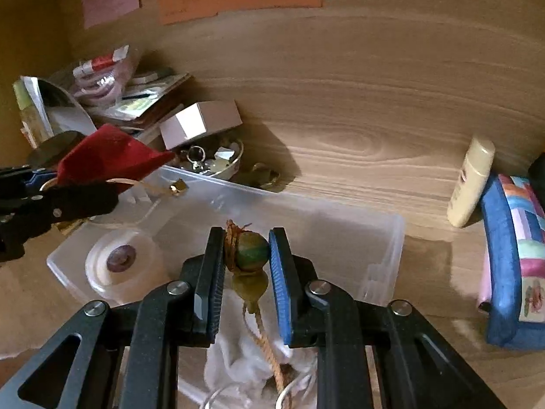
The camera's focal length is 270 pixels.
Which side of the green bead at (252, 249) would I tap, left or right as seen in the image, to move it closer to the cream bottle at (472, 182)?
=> left
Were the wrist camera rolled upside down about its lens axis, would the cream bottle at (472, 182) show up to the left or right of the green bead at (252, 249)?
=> left
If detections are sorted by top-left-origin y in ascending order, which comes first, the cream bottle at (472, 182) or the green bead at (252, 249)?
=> the cream bottle
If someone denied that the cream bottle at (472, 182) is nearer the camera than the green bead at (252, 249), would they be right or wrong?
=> right
